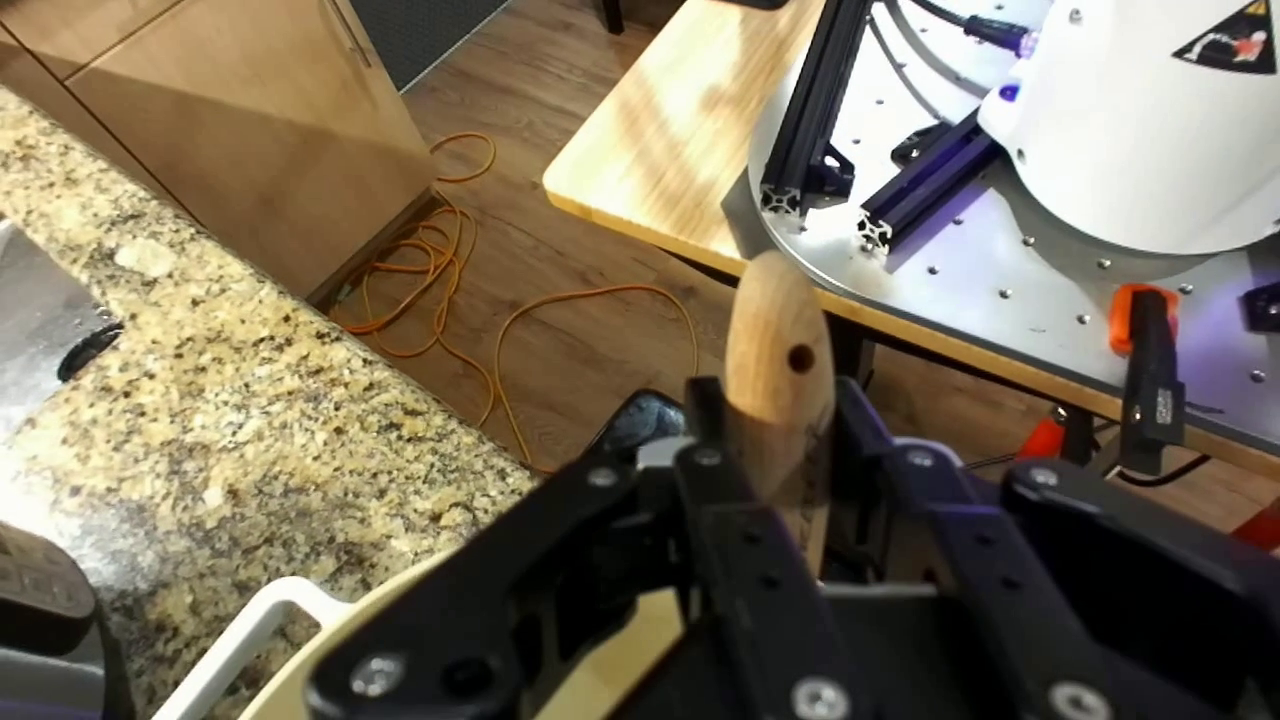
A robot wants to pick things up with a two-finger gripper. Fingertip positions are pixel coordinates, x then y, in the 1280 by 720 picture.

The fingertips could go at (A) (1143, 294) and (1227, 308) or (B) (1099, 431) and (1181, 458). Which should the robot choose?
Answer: B

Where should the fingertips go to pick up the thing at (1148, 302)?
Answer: [[1075, 367], [1222, 412]]

